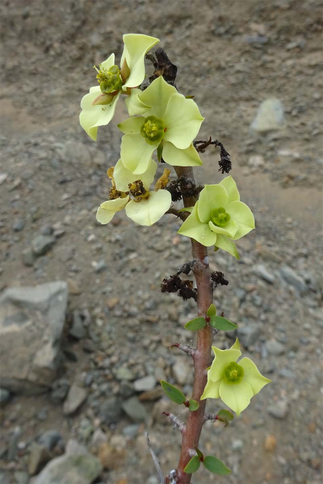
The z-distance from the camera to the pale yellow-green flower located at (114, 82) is two hundred millimetres.
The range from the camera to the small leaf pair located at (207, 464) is two hundred twenty-one millimetres.
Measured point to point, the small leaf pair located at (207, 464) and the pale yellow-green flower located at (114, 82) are one hundred forty-nine millimetres apart.
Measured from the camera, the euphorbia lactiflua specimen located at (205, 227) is two hundred millimetres away.
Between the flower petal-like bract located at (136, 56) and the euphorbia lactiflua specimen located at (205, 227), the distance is sixty-four millimetres.
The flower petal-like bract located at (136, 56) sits one hundred ninety-seven millimetres from the camera.
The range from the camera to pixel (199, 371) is two hundred sixteen millimetres.
